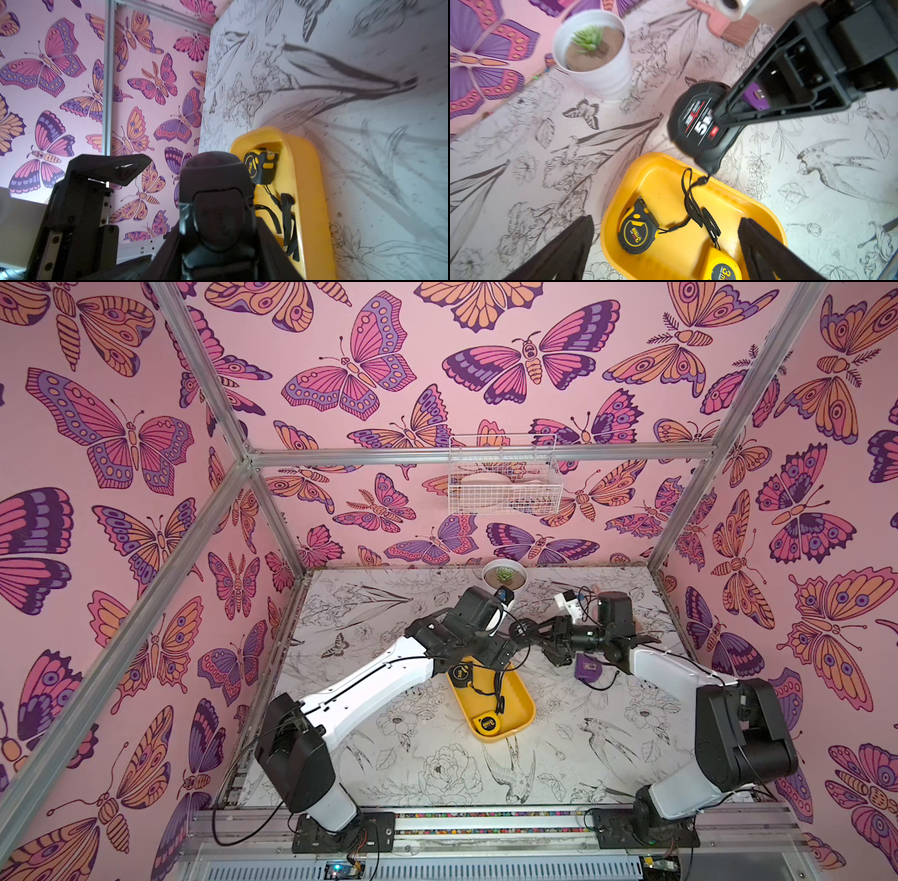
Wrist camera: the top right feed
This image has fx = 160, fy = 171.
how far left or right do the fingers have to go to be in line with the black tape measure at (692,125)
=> right 0.8in
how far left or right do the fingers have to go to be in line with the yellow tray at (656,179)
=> left 0.9in
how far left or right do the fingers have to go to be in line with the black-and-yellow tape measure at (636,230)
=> left 2.0in
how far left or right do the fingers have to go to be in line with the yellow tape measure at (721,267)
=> right 3.2in
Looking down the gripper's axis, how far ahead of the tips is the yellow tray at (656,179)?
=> 6.9in
